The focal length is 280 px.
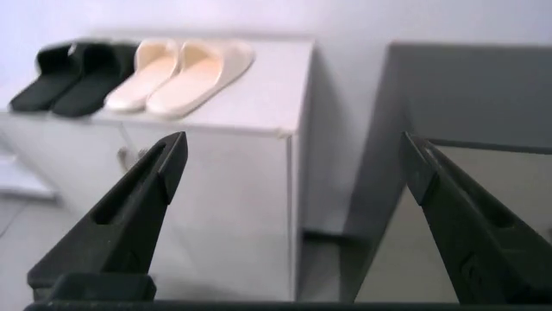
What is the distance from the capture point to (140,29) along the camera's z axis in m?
0.625

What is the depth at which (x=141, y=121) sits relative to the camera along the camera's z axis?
1.368 feet

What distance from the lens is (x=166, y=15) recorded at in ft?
1.965

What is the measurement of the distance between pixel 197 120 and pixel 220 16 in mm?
300

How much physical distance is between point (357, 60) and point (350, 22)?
0.078 m

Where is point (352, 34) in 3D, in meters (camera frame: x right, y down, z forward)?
(0.164, -0.252, 0.586)

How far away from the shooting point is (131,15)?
1.986 feet

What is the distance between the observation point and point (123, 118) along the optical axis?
419 mm

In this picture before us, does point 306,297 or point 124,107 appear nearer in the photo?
point 124,107

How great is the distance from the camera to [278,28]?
0.596 m

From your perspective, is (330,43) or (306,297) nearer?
(330,43)

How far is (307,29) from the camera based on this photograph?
1.939 feet

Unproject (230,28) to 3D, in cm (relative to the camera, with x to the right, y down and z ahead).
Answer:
(-9.2, -27.0, 60.5)

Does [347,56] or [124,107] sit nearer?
[124,107]

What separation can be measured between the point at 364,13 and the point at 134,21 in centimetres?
48.9

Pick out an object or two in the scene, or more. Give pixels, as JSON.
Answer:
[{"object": "slippers", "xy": [191, 80]}]

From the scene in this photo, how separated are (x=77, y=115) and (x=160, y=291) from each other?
0.743m

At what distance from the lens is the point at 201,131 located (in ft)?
1.368
